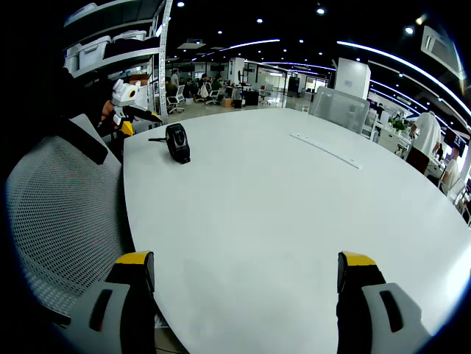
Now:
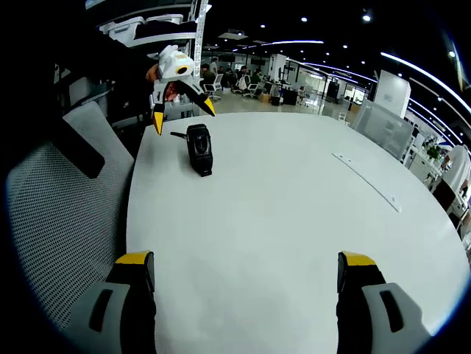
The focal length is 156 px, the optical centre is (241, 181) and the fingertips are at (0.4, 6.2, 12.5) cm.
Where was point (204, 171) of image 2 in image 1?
[184, 159]
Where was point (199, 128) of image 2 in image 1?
[176, 126]
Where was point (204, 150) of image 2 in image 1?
[182, 142]
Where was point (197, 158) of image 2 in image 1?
[177, 150]
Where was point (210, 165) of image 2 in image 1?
[188, 154]
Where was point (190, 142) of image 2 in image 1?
[169, 139]
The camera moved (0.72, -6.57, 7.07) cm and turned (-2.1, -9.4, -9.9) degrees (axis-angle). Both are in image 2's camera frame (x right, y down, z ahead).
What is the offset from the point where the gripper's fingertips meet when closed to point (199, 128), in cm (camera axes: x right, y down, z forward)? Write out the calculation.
Same point in image 1: (176, 126)
Lens distortion: too large to triangulate
Depth ≈ 29.6 cm
Right of the camera ≈ -8.5 cm
Down from the camera ≈ -10.6 cm
Offset = (right, down, depth) - fingertips = (-8.5, -10.6, 29.6) - (0.4, 6.2, 12.5) = (-8.9, -16.8, 17.1) cm
Between the fingers? no
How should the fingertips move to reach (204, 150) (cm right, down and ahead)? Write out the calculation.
Same point in image 1: (182, 142)
Lens distortion: too large to triangulate
Depth ≈ 30.0 cm
Right of the camera ≈ -7.3 cm
Down from the camera ≈ -6.2 cm
Offset = (right, down, depth) - fingertips = (-7.3, -6.2, 30.0) - (0.4, 6.2, 12.5) = (-7.7, -12.4, 17.5) cm
Between the fingers? no
